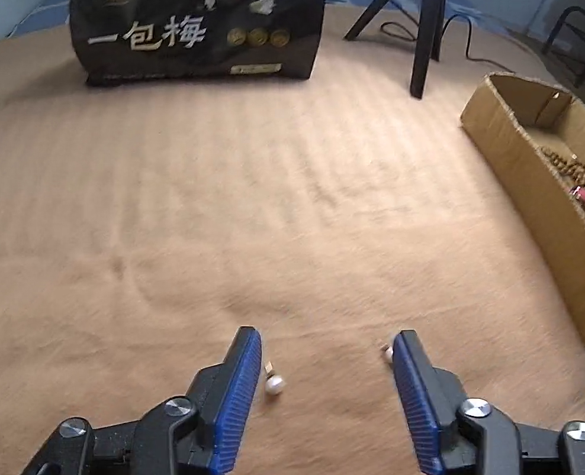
Let me know the depth of the cardboard box at (529, 149). [cm] 23.8
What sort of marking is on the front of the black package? It has large white Chinese characters printed on it.
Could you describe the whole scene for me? A plain tan surface fills most of the view, with two blue gripper fingers reaching in from the bottom. A black package with white lettering lies at the top left, and part of an open brown cardboard box shows at the right. Some thin black legs and a dark cable are visible near the top.
How far is the black snack bag at (200, 9) to the cardboard box at (529, 149)? [cm] 30.2
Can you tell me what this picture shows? A gripper with blue fingers hovers over a tan surface, with a black package at the top and an open cardboard box at the right.
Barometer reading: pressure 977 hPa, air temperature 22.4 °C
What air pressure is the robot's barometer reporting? The barometer is reporting 977 hPa.
